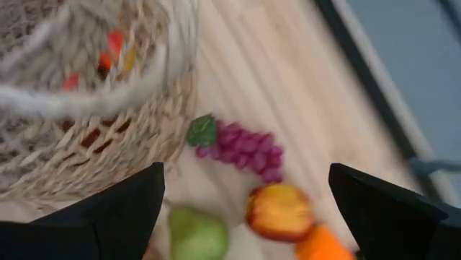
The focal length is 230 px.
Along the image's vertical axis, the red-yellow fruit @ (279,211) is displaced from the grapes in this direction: down.
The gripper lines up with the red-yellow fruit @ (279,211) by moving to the right.
